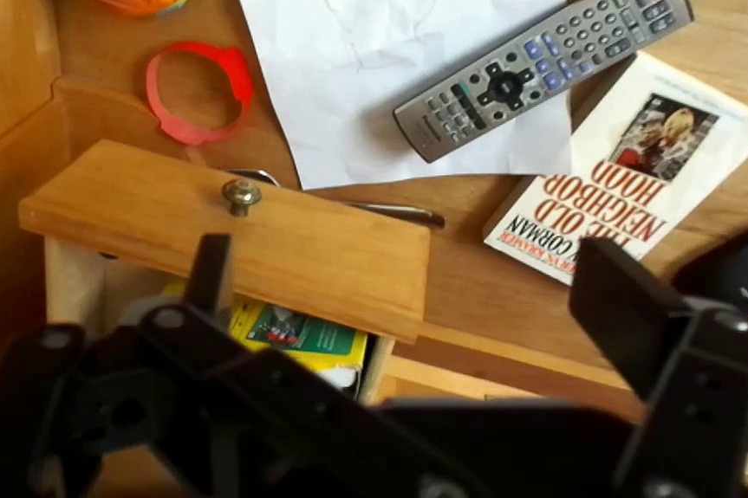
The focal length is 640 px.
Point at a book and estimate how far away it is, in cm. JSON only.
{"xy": [666, 135], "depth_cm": 43.1}
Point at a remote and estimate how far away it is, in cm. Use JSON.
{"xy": [635, 9], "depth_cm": 39.8}
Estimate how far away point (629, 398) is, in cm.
56.2
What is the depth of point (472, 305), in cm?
57.3
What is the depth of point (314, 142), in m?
0.519
